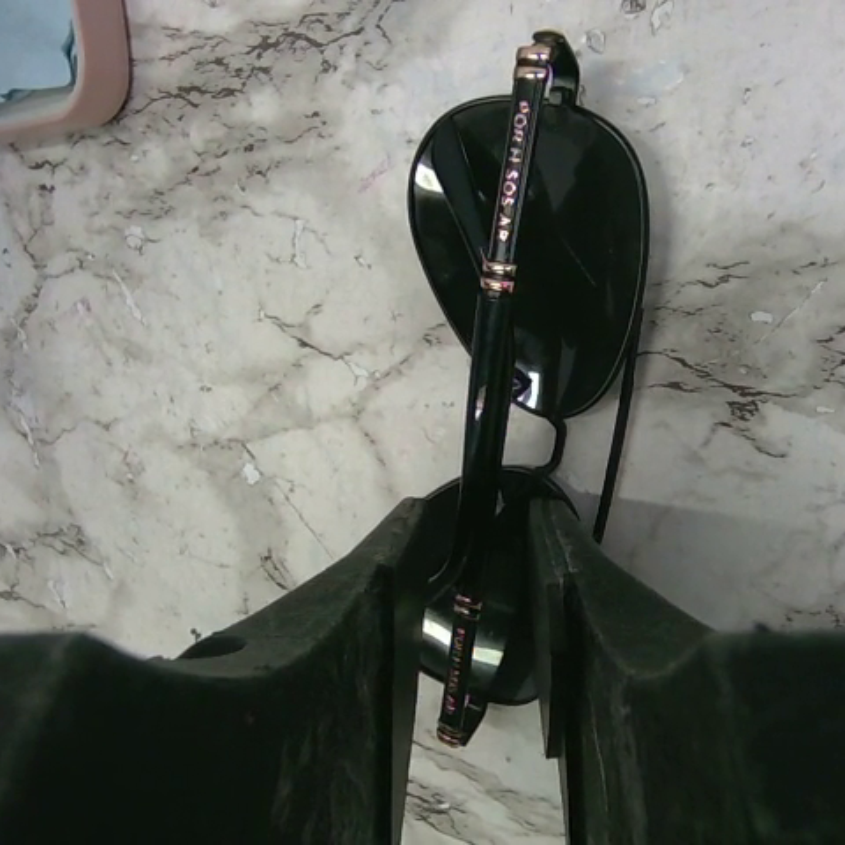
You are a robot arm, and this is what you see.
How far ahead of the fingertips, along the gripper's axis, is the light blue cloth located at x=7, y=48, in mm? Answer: 120 millimetres or so.
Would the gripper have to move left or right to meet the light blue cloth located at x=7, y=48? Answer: Left.
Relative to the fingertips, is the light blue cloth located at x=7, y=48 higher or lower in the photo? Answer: The light blue cloth located at x=7, y=48 is higher in the photo.
